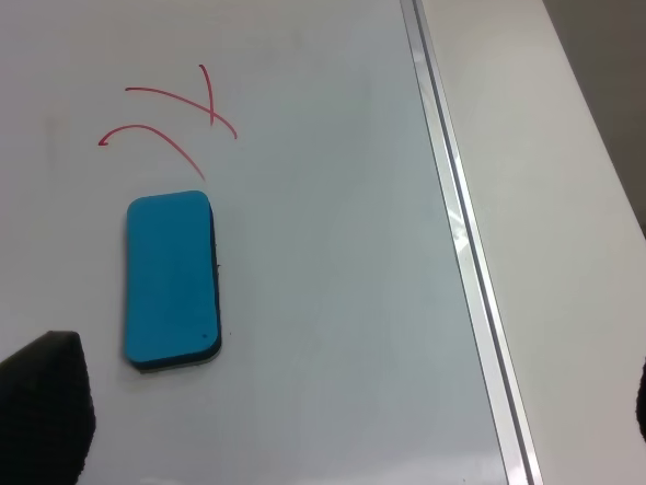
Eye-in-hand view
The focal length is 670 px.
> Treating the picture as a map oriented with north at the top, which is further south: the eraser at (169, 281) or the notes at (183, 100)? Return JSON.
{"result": "the eraser"}
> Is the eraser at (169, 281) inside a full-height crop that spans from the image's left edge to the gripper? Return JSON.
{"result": "yes"}
